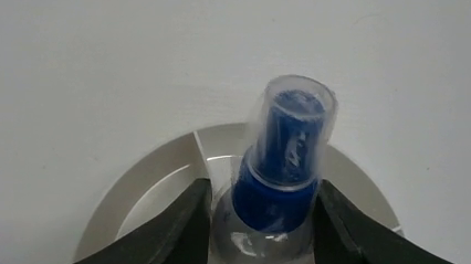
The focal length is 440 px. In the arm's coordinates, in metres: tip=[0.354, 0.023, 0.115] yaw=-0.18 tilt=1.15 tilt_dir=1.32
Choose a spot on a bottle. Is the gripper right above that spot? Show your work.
Bottle: pixel (262, 223)
Spot straight below the gripper: (260, 189)
Offset right in the picture: about -0.002 m
Offset up in the picture: about -0.013 m
Picture right, in the arm's axes = (cos(yaw), sin(yaw)) = (cos(-0.18), sin(-0.18)) = (0.984, -0.179)
Picture up, in the arm's axes = (-sin(yaw), cos(yaw)) = (0.179, 0.984)
Move = offset right * picture right + offset up * picture up = -0.002 * (0.984, -0.179) + (-0.013) * (0.179, 0.984) = (-0.004, -0.012) m
New position = tip + move = (0.354, 0.023) + (-0.004, -0.012) = (0.350, 0.011) m
Distance to move = sqrt((-0.004)^2 + (-0.012)^2) = 0.013 m
Lined up (within 0.02 m)? 0.013 < 0.02, so yes
